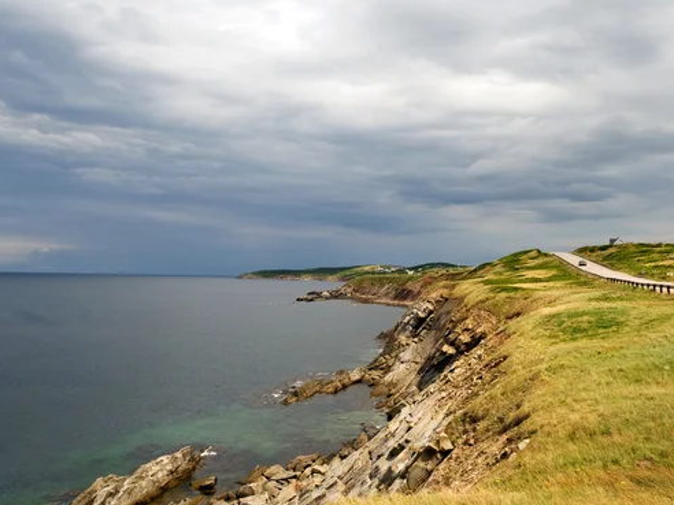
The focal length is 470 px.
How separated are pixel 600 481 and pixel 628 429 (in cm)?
408

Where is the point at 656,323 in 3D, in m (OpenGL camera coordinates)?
(21.17, -4.74, -30.68)

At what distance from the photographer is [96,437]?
4454 cm

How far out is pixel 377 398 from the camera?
186 ft

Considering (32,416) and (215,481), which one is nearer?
(215,481)

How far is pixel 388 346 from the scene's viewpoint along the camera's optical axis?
78.6 metres

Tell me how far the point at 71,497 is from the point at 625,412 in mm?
34859

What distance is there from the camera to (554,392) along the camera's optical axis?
68.1ft

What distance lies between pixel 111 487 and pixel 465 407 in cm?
2366

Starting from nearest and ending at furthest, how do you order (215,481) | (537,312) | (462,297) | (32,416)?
(215,481) → (537,312) → (32,416) → (462,297)

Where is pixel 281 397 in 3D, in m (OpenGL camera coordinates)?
(-6.82, -17.99, -57.85)

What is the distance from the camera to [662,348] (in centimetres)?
2502

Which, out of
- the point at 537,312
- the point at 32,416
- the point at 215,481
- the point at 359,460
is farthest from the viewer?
the point at 32,416

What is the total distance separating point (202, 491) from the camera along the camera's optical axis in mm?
33534

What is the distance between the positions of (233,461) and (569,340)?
27777 millimetres

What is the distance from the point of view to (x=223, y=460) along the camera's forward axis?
3919cm

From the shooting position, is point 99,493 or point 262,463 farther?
point 262,463

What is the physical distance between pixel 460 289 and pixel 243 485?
163 ft

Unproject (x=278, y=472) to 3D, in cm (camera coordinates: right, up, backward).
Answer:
(-426, -1624, -3444)

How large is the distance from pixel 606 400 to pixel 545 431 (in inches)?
142

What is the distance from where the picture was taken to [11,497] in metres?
32.8

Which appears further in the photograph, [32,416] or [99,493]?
[32,416]

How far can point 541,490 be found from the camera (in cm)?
1269
